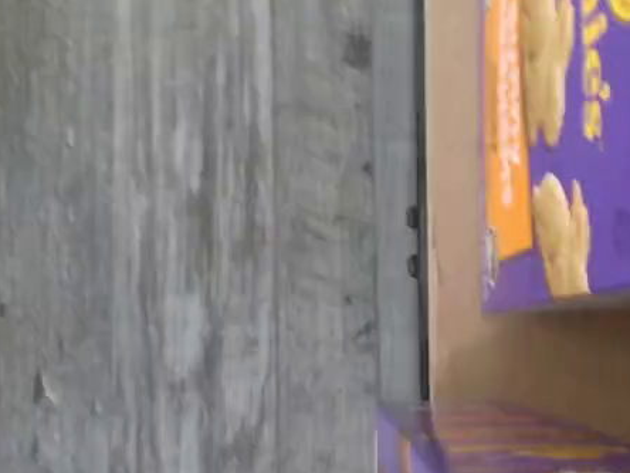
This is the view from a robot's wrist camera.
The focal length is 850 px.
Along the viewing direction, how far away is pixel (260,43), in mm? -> 413 mm
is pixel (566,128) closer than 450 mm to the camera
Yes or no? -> Yes
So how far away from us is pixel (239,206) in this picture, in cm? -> 40.3 cm
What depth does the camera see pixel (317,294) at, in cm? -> 39.9 cm
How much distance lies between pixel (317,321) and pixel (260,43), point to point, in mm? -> 134 mm
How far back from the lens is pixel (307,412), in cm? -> 39.3 cm
